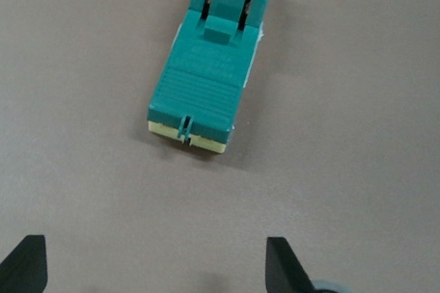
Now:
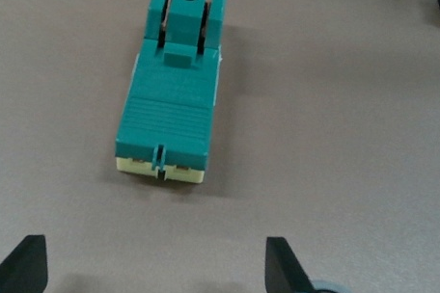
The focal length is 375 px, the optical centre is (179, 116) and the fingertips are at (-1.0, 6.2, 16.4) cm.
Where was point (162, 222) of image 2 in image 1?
[182, 183]
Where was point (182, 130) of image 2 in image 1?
[210, 105]
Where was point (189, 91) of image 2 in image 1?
[223, 67]
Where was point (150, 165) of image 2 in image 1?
[177, 132]
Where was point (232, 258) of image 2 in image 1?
[239, 224]
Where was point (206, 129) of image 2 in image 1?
[233, 107]
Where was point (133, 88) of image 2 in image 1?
[171, 58]
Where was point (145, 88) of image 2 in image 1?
[182, 59]
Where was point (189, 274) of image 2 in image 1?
[199, 235]
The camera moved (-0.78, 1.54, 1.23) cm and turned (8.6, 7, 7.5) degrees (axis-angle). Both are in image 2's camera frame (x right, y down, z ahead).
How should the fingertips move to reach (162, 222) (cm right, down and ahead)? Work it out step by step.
In image 1: (182, 183)
Lens distortion: small
Corrected for the turn = (182, 183) rotated by (-8.6, -7, -7.5) degrees = (148, 246)
Disparity in y = 246 − 222 = 24 px
Pixels from centre = 246 − 116 = 130 px
Depth = (focal length × move down − pixels from centre × move ahead) / disparity = (375 × 1.54 − 130 × 1.23) / 24 = (577.5 − 159.9) / 24 = 417.6 / 24 = 17.4 cm
Right of the camera = (x − centre x) × depth / focal length = (162 − 179) × 17.4 / 375 = -0.8 cm
Down from the camera = (y − centre y) × depth / focal length = (222 − 116) × 17.4 / 375 = 4.9 cm
From the fingertips = (right, down, depth) − fingertips = (-0.8, 4.9, 17.4) − (-1.0, 6.2, 16.4) = (0.2, -1.3, 1.0) cm
If I closed now, would that point be between the fingertips? maybe
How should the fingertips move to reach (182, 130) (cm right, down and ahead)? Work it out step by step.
In image 1: (210, 105)
Lens distortion: small
Corrected for the turn = (210, 105) rotated by (-8.6, -7, -7.5) degrees = (166, 160)
Disparity in y = 160 − 130 = 30 px
Pixels from centre = 160 − 116 = 44 px
Depth = (focal length × move down − pixels from centre × move ahead) / disparity = (375 × 1.54 − 44 × 1.23) / 30 = (577.5 − 54.12) / 30 = 523.38 / 30 = 17.4 cm
Right of the camera = (x − centre x) × depth / focal length = (182 − 179) × 17.4 / 375 = 0.1 cm
Down from the camera = (y − centre y) × depth / focal length = (130 − 116) × 17.4 / 375 = 0.6 cm
From the fingertips = (right, down, depth) − fingertips = (0.1, 0.6, 17.4) − (-1.0, 6.2, 16.4) = (1.1, -5.6, 1.0) cm
If I closed now, would that point be between the fingertips? no
